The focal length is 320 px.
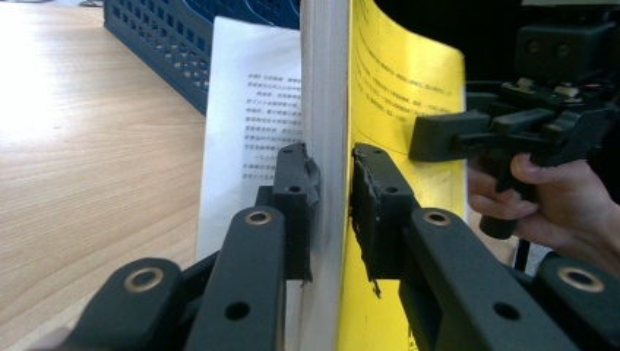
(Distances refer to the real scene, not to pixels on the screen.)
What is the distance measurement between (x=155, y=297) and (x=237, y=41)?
0.127m

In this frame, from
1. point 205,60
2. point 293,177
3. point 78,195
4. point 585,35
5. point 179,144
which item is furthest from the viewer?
point 205,60

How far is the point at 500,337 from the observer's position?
0.140 ft

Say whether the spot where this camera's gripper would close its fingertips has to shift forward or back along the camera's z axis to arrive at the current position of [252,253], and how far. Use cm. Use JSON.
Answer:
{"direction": "back", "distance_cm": 4.4}

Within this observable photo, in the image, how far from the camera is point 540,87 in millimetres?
199

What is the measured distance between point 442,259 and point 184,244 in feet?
0.621

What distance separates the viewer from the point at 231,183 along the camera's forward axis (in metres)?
0.127

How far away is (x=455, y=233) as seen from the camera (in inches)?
2.69

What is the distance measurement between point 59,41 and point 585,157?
0.483m

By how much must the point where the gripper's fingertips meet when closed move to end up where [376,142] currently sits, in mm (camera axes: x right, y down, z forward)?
(29, -12, 54)

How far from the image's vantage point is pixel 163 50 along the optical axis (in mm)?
341

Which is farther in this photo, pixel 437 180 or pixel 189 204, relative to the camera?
pixel 189 204

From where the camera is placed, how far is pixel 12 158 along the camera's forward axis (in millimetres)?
216

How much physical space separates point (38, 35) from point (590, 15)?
0.476 m

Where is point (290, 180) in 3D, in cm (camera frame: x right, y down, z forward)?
(-0.6, 0.1, 8.9)

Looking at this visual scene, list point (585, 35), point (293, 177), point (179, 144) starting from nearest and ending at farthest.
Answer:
point (293, 177), point (585, 35), point (179, 144)

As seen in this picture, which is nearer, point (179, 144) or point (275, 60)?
point (275, 60)

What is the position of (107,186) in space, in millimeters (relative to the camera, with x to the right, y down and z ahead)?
(-145, 8, 225)

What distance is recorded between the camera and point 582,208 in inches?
8.61

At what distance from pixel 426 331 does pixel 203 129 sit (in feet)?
0.949

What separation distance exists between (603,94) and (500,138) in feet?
0.233

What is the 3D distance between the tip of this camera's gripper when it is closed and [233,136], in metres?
0.046

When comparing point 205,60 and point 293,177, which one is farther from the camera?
point 205,60

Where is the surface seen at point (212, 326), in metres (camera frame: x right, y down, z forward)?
(-0.015, 0.023, 0.048)

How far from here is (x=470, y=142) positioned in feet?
0.560

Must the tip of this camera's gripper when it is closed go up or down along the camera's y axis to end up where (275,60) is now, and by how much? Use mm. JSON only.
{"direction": "up", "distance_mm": 49}

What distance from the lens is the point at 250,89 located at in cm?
14.2
